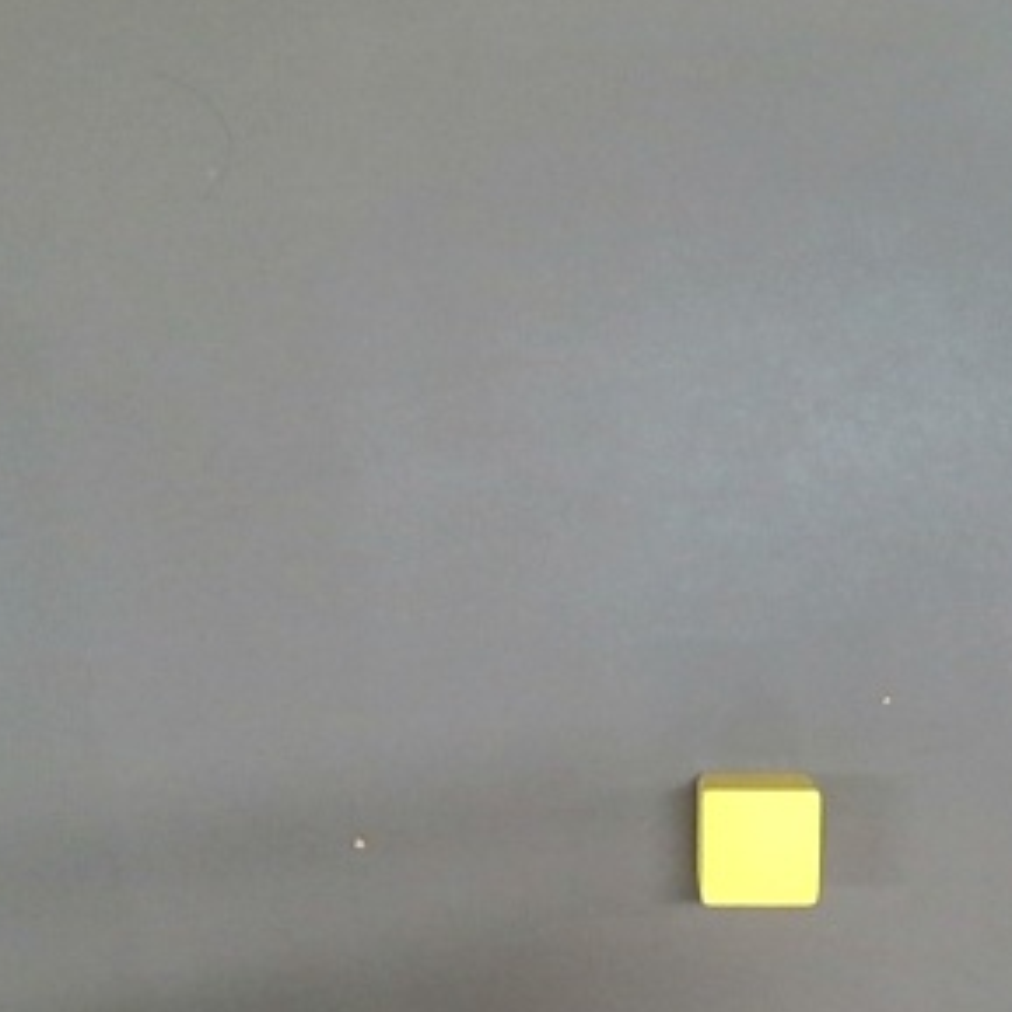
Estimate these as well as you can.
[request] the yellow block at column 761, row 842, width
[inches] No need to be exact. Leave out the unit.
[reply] 2
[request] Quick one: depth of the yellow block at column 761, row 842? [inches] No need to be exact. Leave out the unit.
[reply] 23
